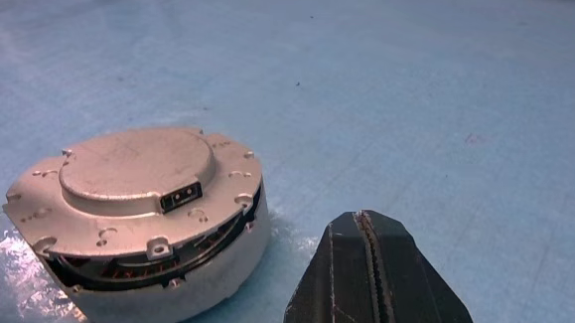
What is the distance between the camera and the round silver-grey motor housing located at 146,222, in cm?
14.6
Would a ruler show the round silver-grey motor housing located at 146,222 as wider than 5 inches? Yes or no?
No
